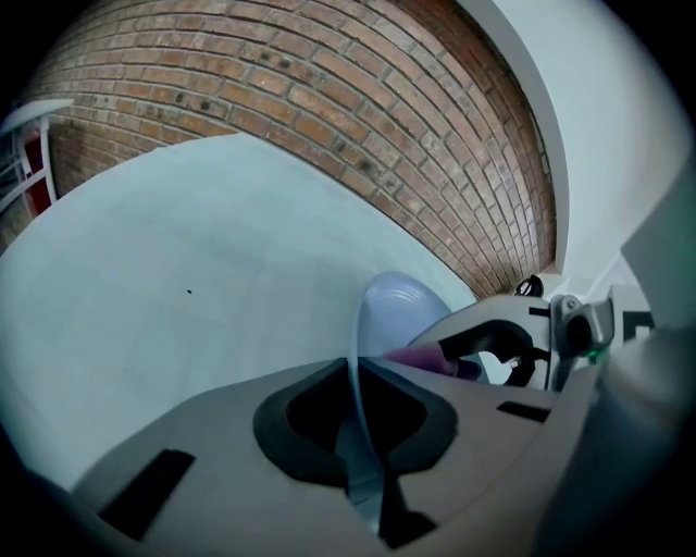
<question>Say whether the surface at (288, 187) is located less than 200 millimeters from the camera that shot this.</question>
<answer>No</answer>
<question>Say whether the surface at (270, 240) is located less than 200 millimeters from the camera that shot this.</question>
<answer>Yes</answer>
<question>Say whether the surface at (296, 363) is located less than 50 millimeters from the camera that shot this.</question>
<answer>No</answer>
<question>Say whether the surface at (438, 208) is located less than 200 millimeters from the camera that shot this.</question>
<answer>No</answer>
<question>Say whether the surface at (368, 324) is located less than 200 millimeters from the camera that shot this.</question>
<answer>Yes</answer>
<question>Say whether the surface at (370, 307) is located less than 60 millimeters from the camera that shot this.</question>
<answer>No</answer>
